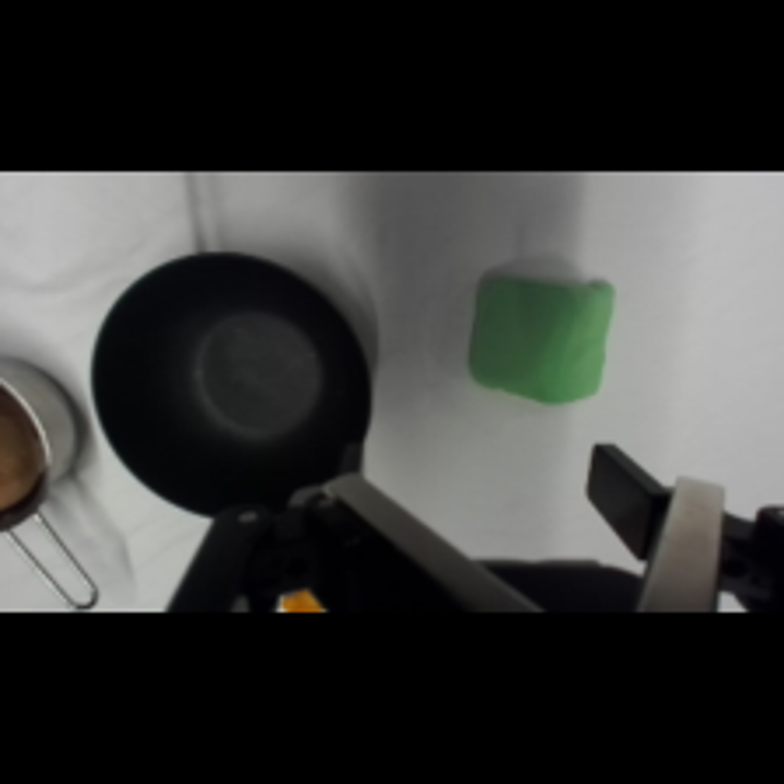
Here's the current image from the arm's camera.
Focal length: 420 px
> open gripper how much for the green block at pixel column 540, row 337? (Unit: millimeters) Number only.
88
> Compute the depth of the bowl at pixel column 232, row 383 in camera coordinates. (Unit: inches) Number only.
12.6
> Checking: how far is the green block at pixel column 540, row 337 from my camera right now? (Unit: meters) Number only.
0.280
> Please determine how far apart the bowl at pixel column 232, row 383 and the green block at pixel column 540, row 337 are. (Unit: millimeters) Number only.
225
